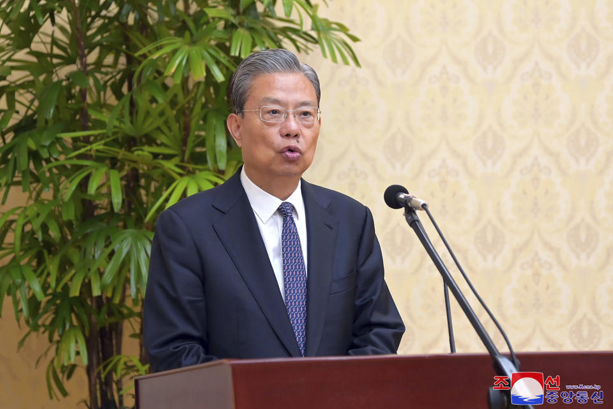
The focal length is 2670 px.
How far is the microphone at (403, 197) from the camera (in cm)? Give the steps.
Edges: (384, 200), (426, 202)
Actual size across the view ≈ 7.1 cm
Size in the image = √((426 − 384)² + (202 − 200)²) = 42 px
Distance from the camera = focal length × actual size ÷ size in the image = 2670 × 7.1 ÷ 42 = 451.4 cm
